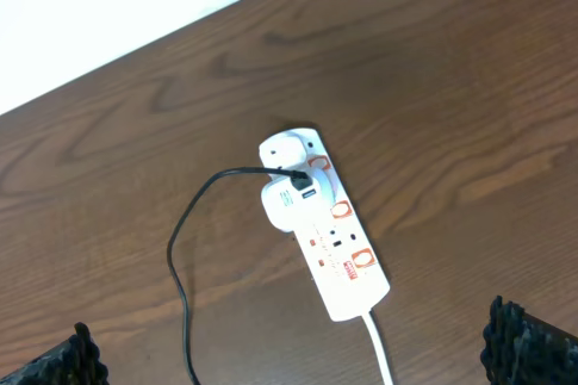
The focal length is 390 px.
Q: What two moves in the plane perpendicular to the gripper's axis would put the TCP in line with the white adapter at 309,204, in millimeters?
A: Right: 26 millimeters; down: 76 millimeters.
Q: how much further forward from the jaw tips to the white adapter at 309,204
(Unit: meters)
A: About 0.270 meters.
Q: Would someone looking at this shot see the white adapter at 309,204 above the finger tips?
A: Yes.
